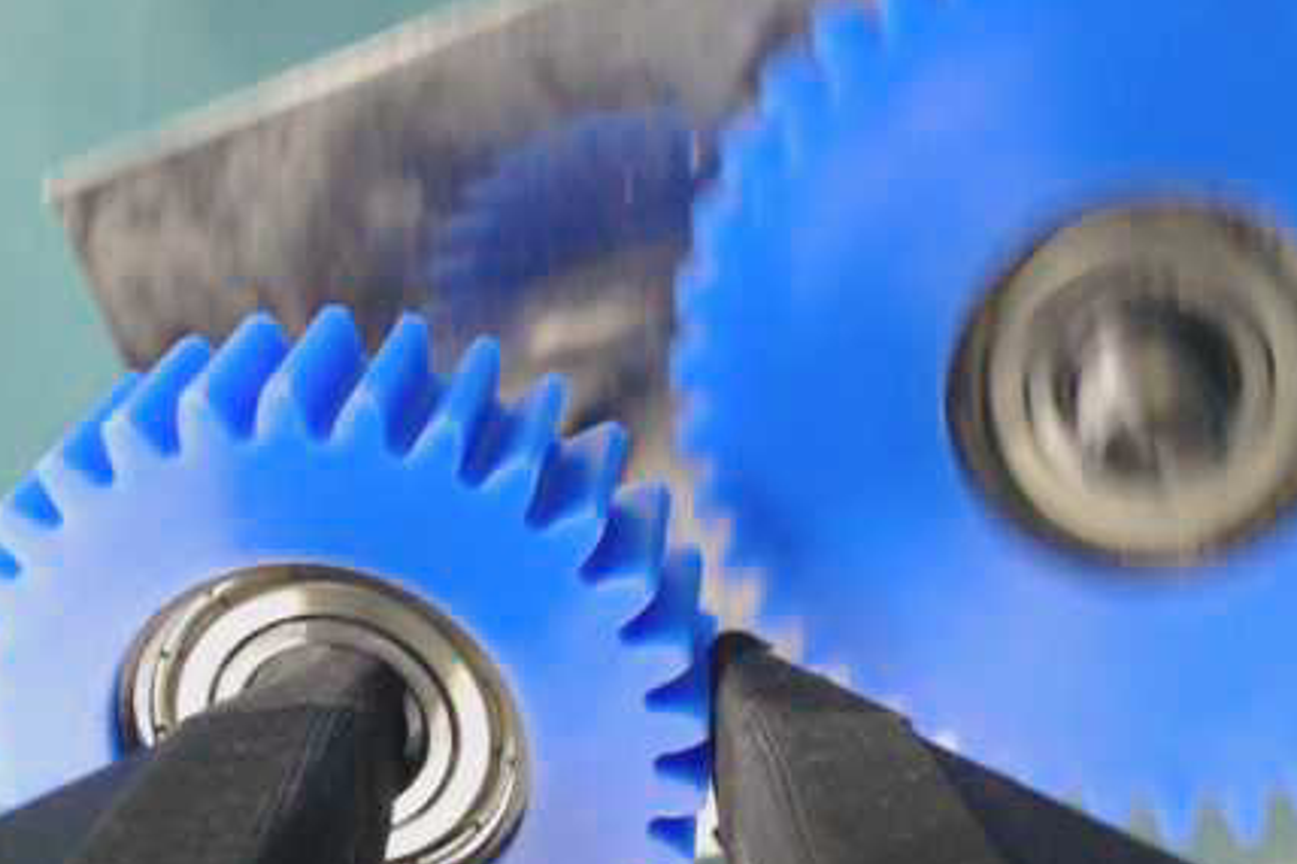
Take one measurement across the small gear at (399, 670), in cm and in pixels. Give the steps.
Real size ≈ 6.2 cm
Edge pixels: (42, 459), (689, 842)
Size in pixels = √((689 − 42)² + (842 − 459)²) = 752 px
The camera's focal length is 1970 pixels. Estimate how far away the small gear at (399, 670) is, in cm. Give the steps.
Distance from the camera = focal length × real size / size in pixels = 1970 × 6.2 / 752 = 16.2 cm
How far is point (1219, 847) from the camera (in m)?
0.252
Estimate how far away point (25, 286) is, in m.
0.256
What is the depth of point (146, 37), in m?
0.239
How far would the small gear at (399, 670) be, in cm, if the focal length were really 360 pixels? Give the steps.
Distance from the camera = focal length × real size / size in pixels = 360 × 6.2 / 752 = 3.0 cm
